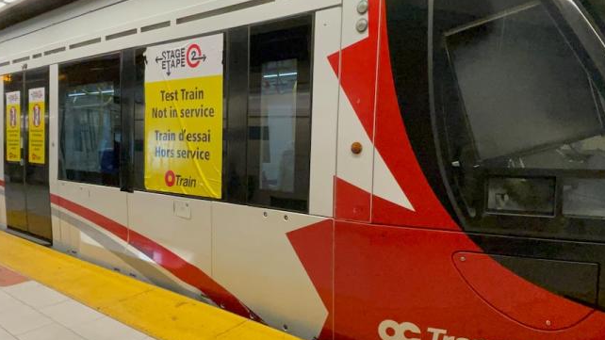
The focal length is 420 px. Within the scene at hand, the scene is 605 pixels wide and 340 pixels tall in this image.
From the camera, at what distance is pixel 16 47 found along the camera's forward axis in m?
5.47

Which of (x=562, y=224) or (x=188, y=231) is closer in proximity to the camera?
(x=562, y=224)

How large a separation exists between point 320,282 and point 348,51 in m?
1.41

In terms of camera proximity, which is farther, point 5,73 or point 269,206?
point 5,73

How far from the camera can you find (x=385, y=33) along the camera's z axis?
2303 millimetres

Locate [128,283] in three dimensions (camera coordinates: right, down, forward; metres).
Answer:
(-1.57, 1.03, 3.81)

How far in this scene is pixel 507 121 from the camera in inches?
82.6

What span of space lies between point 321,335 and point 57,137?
3.81 metres

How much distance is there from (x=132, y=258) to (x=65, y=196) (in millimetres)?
1381

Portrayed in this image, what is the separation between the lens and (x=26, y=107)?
520cm

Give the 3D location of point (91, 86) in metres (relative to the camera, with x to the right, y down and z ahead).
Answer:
(-2.12, -0.85, 4.26)

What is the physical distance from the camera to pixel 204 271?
10.9 feet

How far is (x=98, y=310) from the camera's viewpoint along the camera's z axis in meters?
3.30

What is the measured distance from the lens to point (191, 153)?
3.35m

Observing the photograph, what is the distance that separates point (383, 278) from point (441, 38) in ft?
4.39

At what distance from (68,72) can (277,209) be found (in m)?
3.22

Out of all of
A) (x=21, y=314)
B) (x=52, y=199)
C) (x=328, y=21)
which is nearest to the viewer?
(x=328, y=21)

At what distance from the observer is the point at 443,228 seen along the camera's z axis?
2.17 metres

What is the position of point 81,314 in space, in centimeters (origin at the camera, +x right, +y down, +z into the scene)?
(-170, 111, 326)

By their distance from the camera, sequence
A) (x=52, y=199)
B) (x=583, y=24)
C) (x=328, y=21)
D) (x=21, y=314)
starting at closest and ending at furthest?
1. (x=583, y=24)
2. (x=328, y=21)
3. (x=21, y=314)
4. (x=52, y=199)

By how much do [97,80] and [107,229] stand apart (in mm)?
1478

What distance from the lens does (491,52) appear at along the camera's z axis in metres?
2.12
